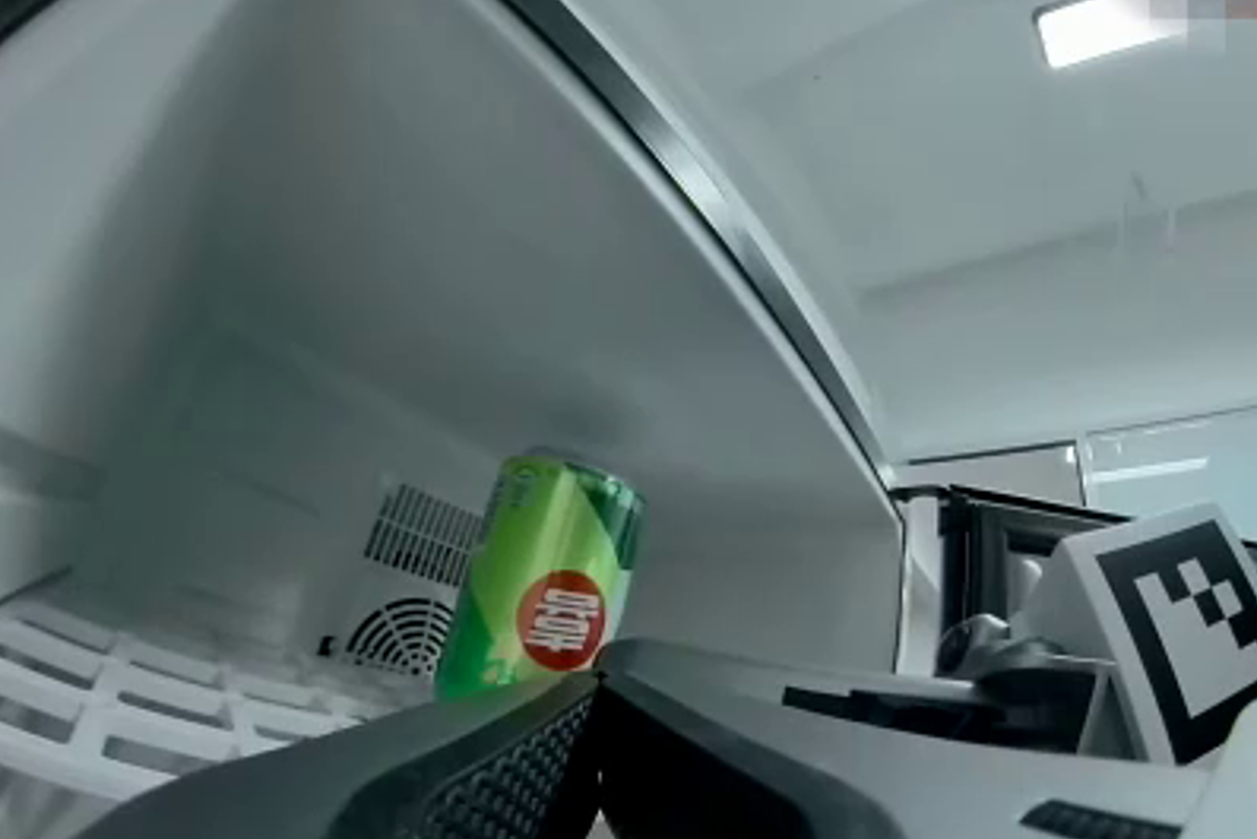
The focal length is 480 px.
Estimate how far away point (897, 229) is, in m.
2.206
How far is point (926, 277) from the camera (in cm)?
239.8
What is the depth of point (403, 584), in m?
0.256
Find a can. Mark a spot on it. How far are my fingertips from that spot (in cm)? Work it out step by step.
Where the fingertips would meet: at (629, 653), depth ≈ 11.0 cm
Can: at (543, 574), depth ≈ 16.2 cm
Forward = object depth - fingertip depth = 16.2 - 11.0 = 5.2 cm
Right of the fingertips ≈ -2.7 cm
Down from the fingertips ≈ -0.5 cm
Distance = √(forward² + right² + down²) = √(5.2² + (-2.7)² + (-0.5)²) = 5.9 cm
